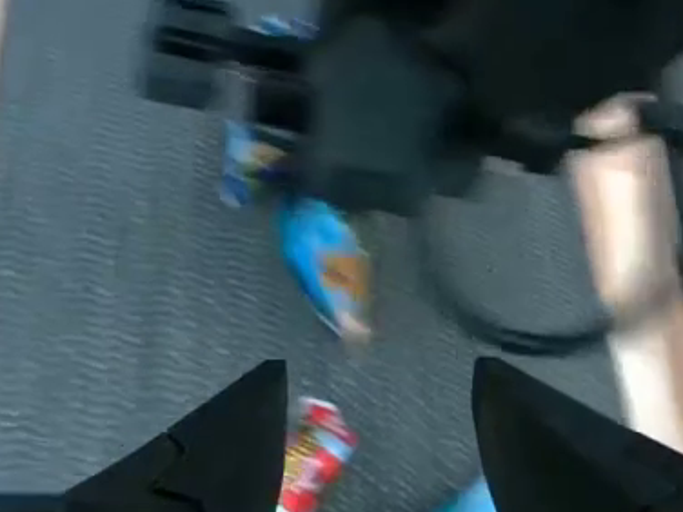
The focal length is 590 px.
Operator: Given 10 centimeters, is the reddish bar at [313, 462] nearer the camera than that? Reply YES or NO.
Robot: NO
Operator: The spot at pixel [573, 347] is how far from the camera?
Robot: 34.8 centimeters
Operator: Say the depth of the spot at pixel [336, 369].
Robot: 30.4 centimeters
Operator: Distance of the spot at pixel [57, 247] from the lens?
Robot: 29.0 centimeters
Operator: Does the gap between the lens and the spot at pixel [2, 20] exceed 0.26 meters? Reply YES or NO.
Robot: YES
